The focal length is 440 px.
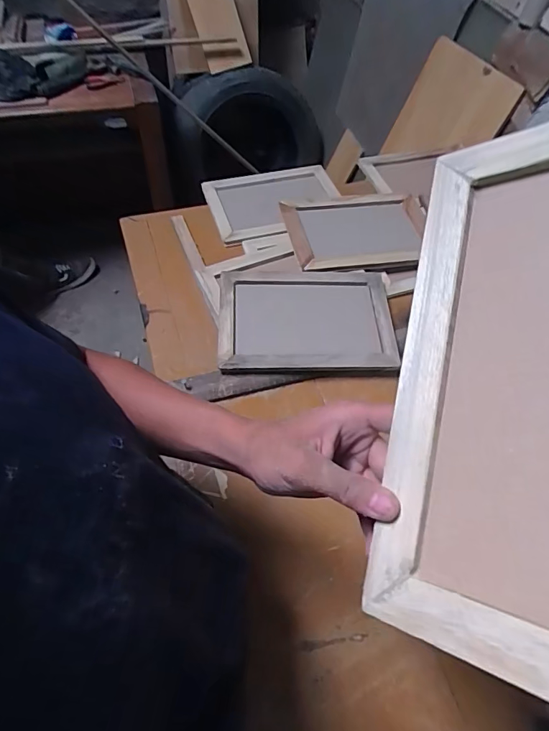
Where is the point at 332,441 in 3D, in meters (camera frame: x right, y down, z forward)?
(0.038, 0.050, 0.288)

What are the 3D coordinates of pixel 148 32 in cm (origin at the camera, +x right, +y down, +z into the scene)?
(-43.9, -116.0, 153.3)

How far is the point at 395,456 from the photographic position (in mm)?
265

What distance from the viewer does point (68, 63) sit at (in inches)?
48.95

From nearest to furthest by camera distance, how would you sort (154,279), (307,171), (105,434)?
(105,434)
(154,279)
(307,171)

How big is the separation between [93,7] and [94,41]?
718 mm

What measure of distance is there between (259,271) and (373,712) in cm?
66.3

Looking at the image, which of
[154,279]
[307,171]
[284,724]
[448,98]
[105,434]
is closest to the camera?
[105,434]

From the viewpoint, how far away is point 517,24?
102.8 cm

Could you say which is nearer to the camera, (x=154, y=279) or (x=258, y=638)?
(x=258, y=638)

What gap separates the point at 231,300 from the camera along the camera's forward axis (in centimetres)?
77.9

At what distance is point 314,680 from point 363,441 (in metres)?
0.382

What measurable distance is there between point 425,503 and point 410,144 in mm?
1426

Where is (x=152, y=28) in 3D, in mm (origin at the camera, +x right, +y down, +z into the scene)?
(-419, -1161, 1515)

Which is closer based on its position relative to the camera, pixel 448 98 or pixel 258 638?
pixel 258 638

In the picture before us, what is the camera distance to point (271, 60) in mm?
1777

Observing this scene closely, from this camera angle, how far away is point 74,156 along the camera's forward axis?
143.5 cm

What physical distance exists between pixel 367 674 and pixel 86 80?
1.553m

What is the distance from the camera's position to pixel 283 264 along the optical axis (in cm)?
83.2

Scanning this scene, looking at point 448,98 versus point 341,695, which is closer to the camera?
point 341,695

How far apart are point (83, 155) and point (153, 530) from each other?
1497 mm

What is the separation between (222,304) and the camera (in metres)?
0.766

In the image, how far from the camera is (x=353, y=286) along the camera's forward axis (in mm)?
811
